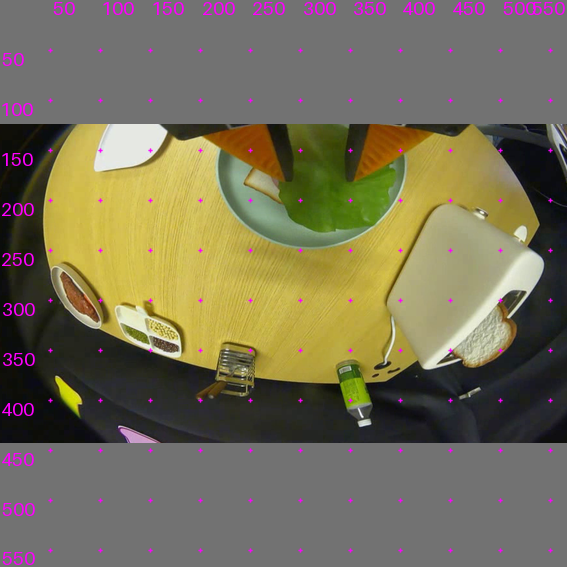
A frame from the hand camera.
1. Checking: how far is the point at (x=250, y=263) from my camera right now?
approximately 0.28 meters
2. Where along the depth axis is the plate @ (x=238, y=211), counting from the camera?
approximately 0.21 meters
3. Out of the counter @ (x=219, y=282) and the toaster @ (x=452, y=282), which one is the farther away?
the counter
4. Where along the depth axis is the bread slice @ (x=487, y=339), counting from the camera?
approximately 0.15 meters
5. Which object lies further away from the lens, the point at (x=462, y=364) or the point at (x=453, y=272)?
the point at (x=462, y=364)
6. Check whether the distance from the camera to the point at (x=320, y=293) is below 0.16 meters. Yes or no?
no
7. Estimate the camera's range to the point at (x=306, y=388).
approximately 0.60 meters
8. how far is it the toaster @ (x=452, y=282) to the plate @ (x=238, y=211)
approximately 0.25 meters
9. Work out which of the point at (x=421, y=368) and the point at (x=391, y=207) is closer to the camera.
the point at (x=391, y=207)
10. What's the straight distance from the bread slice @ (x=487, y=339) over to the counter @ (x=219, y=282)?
approximately 0.37 meters
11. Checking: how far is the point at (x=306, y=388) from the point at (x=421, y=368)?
approximately 0.54 meters
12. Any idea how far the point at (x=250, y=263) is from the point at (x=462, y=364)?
approximately 0.95 meters
